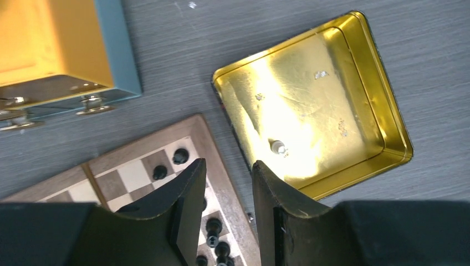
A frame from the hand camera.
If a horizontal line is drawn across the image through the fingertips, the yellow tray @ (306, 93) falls above it.
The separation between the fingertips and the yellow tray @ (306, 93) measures 18.7 centimetres.
